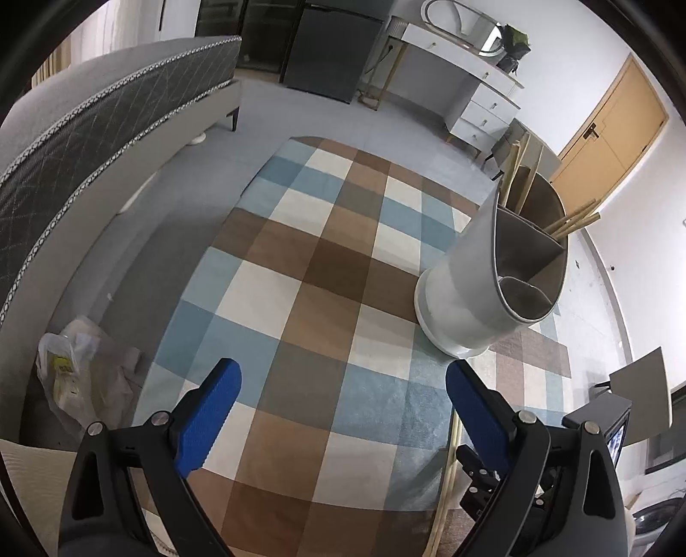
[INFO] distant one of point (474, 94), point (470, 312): Point (474, 94).
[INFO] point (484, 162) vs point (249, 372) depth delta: 1.458 m.
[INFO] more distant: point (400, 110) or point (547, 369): Point (400, 110).
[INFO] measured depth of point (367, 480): 0.179 m.
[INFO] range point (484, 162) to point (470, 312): 2.040 m.
